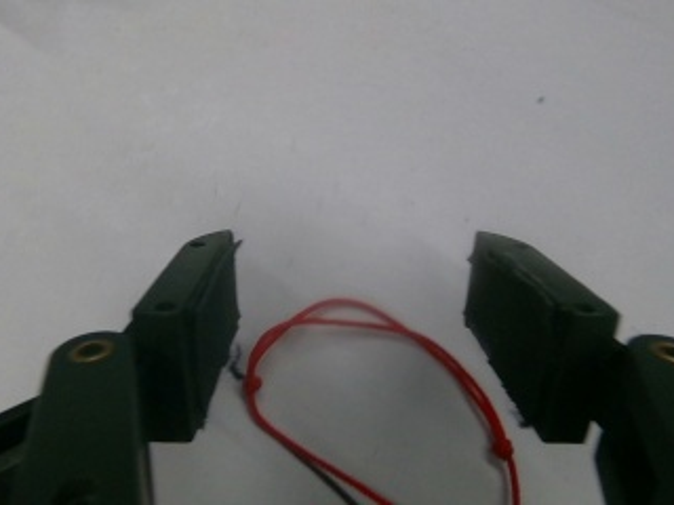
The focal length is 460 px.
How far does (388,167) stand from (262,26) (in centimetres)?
7.9

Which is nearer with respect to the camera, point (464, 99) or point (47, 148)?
point (47, 148)

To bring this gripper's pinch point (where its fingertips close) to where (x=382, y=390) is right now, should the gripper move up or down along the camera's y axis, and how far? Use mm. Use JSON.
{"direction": "down", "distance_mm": 28}

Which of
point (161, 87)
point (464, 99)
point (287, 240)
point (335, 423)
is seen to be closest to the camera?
point (335, 423)

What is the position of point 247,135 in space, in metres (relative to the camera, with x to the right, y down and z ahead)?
(-0.029, -0.037, 0.146)

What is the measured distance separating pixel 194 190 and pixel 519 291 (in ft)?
0.30

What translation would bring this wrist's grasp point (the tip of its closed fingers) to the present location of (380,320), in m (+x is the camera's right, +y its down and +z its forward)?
(0.008, 0.012, 0.010)

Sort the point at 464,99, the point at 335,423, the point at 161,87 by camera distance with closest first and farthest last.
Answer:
the point at 335,423 → the point at 161,87 → the point at 464,99

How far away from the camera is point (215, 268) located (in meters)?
0.08

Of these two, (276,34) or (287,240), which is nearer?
(287,240)

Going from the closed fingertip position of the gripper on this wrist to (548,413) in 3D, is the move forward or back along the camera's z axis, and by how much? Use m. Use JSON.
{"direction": "back", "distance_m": 0.037}

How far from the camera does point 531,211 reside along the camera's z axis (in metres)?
0.15

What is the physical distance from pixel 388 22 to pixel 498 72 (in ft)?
0.16

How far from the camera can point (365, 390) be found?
0.11 metres

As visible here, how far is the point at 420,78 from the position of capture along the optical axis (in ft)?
0.57

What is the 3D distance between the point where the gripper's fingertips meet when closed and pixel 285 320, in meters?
0.02

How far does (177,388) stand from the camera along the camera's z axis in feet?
0.23

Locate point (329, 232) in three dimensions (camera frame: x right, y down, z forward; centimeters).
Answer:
(-0.2, -0.6, 13.3)

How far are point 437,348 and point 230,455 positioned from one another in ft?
0.19

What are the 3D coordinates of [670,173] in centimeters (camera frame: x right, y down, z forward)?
(12.0, -2.8, 16.9)

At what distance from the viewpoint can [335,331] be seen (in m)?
0.12

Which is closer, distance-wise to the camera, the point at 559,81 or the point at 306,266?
the point at 306,266

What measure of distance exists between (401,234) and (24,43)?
0.467 ft

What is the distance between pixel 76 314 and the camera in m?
0.11

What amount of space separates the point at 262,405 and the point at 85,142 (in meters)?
0.09

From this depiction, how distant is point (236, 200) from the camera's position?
13.3 cm

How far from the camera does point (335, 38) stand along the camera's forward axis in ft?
0.58
